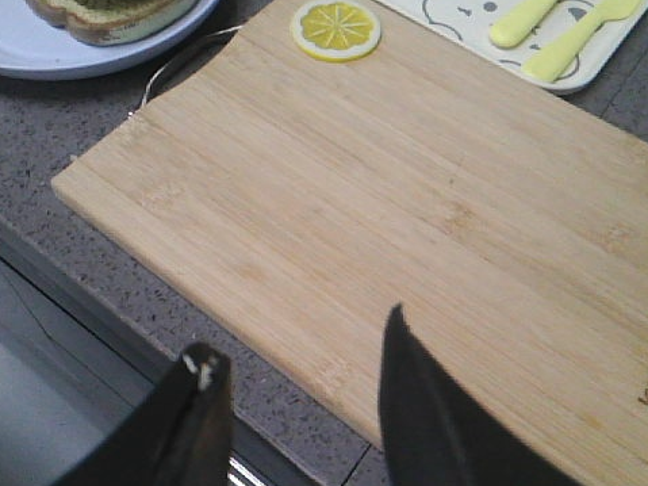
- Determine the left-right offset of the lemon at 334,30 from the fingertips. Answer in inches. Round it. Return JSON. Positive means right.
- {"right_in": 1}
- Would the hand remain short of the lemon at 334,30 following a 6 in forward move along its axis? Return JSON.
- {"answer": true}
